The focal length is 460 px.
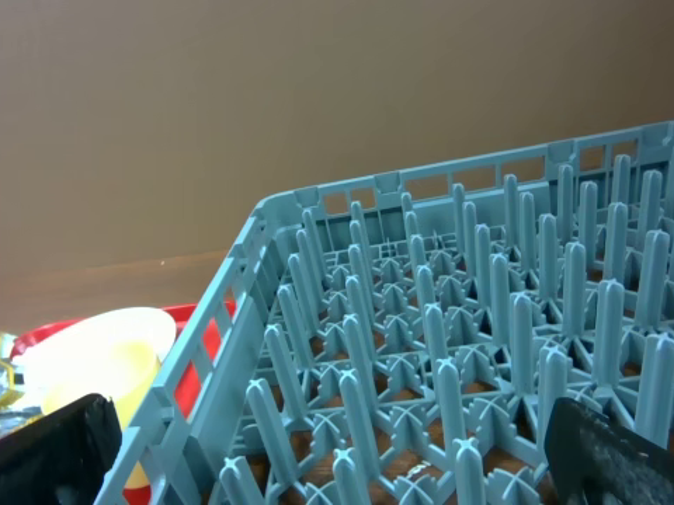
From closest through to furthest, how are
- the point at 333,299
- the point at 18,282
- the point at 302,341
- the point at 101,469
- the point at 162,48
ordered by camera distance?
the point at 101,469 < the point at 302,341 < the point at 333,299 < the point at 162,48 < the point at 18,282

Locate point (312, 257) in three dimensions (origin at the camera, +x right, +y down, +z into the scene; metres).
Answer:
(-0.026, 0.005, 0.483)

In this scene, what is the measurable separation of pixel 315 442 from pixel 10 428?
0.945ft

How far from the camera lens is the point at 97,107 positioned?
2.011ft

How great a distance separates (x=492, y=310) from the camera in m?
0.362

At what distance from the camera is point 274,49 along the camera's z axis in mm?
561

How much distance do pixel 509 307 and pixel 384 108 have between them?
1.072 ft

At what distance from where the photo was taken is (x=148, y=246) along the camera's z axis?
0.697 metres

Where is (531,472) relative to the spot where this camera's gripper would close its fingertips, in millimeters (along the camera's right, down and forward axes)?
(117, 95, 174)

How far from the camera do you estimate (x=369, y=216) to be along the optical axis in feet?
1.712

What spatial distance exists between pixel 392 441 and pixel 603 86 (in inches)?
19.58

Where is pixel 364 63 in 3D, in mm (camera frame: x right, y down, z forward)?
(34, -232, 558)

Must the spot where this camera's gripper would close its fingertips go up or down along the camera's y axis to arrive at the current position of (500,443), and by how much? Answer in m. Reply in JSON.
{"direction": "down", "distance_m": 0.087}

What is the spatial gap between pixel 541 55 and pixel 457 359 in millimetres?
401

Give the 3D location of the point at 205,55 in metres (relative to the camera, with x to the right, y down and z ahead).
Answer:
(-0.166, -0.250, 0.571)

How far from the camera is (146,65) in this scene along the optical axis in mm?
583

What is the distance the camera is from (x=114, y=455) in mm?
94

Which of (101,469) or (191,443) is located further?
(191,443)

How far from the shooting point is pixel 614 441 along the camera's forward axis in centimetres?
7.4

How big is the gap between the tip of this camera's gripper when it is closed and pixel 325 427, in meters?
0.225

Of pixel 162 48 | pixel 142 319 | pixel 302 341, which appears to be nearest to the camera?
pixel 302 341

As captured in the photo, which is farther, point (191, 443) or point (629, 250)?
point (629, 250)

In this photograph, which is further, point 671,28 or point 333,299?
point 671,28

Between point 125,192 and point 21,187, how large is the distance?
16.7 cm

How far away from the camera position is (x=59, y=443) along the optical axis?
0.246 ft

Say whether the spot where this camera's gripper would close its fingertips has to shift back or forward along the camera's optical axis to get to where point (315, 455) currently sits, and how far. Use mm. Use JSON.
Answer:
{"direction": "forward", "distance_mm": 202}

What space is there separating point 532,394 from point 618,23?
0.457 metres
